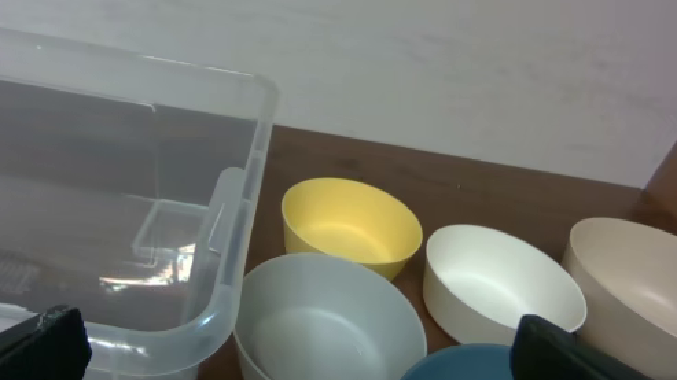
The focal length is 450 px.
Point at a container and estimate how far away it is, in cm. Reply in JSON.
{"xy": [496, 281], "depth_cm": 38.4}
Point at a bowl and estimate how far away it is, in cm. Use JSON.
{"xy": [331, 343], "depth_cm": 30.3}
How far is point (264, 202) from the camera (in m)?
0.440
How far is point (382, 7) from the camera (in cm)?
52.3
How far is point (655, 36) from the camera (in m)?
0.538
